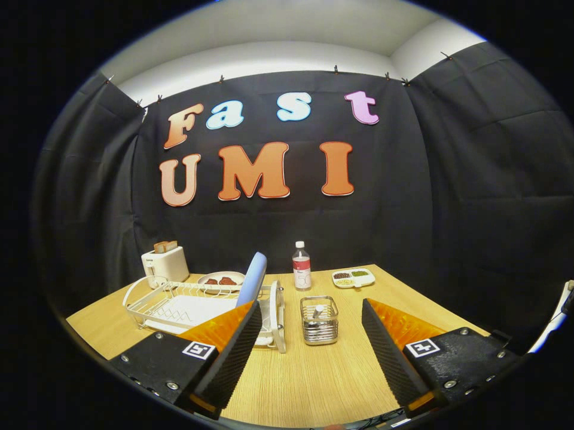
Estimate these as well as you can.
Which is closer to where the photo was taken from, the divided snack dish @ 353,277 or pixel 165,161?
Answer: divided snack dish @ 353,277
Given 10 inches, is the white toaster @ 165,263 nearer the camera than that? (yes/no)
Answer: No.
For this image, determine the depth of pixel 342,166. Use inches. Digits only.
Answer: 34
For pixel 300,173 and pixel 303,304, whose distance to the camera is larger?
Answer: pixel 300,173
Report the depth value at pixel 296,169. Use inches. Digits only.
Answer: 34
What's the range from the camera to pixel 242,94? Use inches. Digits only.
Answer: 36
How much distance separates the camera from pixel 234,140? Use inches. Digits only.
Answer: 35
